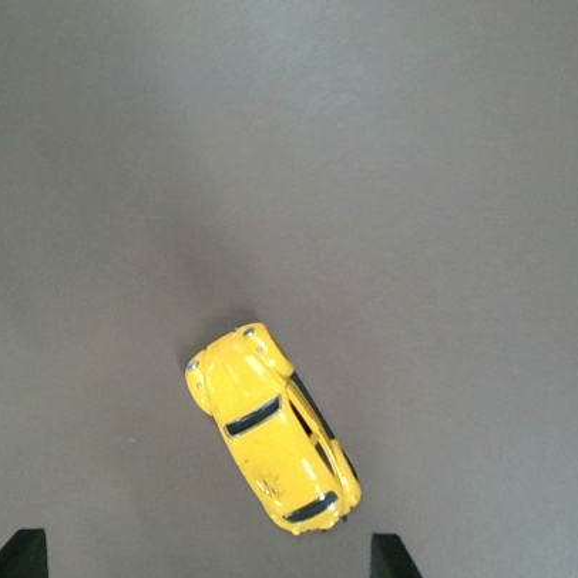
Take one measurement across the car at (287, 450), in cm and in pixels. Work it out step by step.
Actual size ≈ 10.1 cm
Edge pixels: (216, 339), (334, 524)
Apparent size = √((334 − 216)² + (524 − 339)²) = 219 px
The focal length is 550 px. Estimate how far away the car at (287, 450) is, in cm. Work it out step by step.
Depth = focal length × actual size / apparent size = 550 × 10.1 / 219 = 25.4 cm
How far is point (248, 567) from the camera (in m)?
0.288
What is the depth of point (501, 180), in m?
0.247
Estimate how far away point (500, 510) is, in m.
0.268
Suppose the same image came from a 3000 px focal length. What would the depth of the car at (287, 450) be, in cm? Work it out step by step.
Depth = focal length × actual size / apparent size = 3000 × 10.1 / 219 = 138.4 cm
